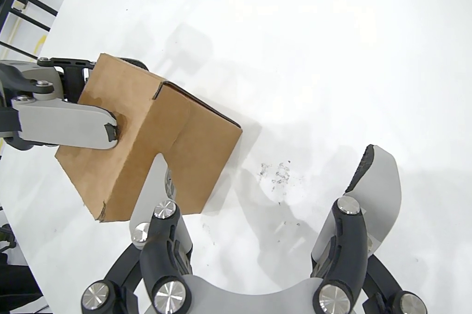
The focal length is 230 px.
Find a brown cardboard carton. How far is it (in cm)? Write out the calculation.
Pixel: (158, 117)
Edge pixels: (107, 221), (175, 85)
Size in the image = √((175 - 107)² + (221 - 85)²) = 152 px
Physical size ≈ 8.2 cm
Distance = focal length × physical size / size in the image = 230 × 8.2 / 152 = 12.4 cm
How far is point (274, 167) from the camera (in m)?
0.16
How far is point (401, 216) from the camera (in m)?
0.12
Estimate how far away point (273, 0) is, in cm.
19.2
